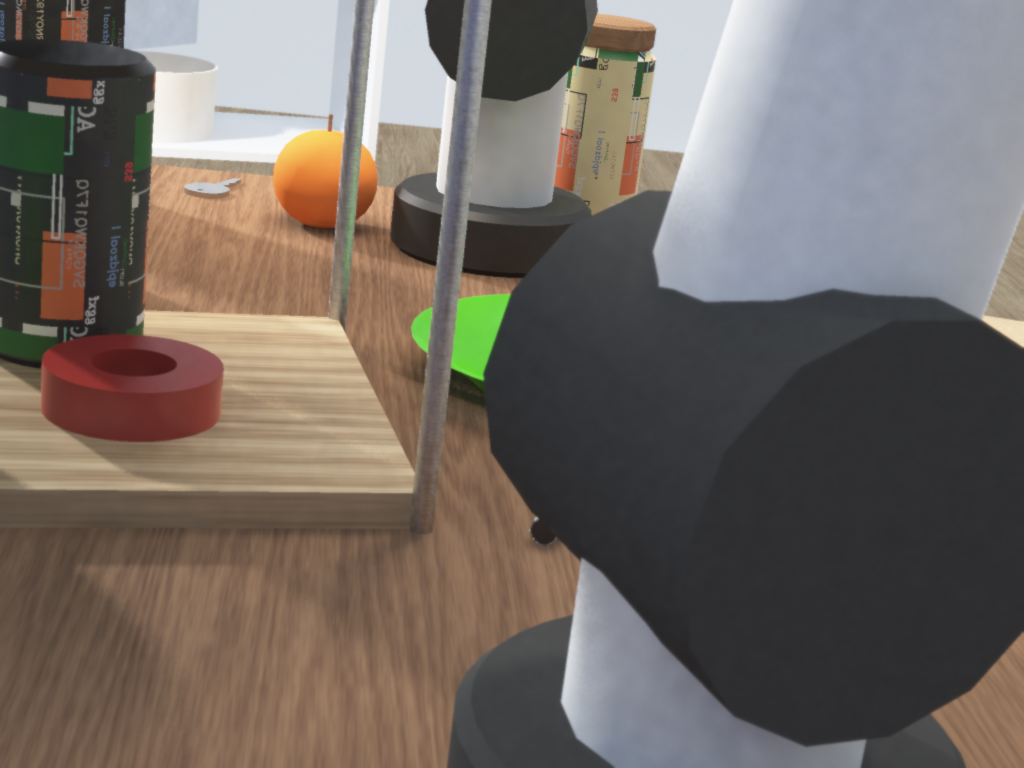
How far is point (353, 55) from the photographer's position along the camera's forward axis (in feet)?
2.456

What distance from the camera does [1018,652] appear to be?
1.871 ft

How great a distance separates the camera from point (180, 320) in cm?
75.9

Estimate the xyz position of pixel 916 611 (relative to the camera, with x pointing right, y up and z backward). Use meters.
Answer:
(0.088, -0.050, -0.372)

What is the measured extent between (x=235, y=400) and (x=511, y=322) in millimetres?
269

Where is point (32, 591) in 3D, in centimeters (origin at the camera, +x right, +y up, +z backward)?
(-14.9, -6.4, -53.0)

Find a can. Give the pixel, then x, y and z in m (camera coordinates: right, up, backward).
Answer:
(72, 193), at (-0.169, 0.073, -0.654)

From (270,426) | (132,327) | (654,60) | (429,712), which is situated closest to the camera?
(429,712)

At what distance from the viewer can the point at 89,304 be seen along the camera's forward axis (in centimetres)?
67.2

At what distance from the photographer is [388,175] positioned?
15.034 ft

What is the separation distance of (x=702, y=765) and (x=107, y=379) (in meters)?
0.311

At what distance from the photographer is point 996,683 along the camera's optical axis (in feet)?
1.794

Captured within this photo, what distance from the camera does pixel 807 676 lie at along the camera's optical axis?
36.5 cm

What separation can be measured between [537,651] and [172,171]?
2.329 feet

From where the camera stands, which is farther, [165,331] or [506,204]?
[506,204]

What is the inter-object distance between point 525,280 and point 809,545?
11.1cm

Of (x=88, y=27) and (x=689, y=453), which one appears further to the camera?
(x=88, y=27)

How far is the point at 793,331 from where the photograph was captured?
13.76 inches
